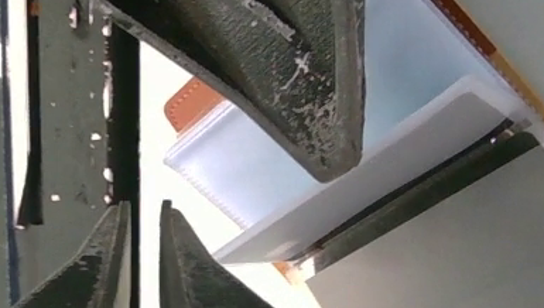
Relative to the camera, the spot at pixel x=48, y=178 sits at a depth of 274 mm.
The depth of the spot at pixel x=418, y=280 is 204 mm.
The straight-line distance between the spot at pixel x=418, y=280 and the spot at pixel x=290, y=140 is 81 mm.
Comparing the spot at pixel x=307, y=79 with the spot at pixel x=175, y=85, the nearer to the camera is the spot at pixel x=307, y=79.
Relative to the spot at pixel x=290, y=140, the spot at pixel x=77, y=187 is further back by 120 mm.
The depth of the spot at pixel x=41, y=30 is 265 mm.
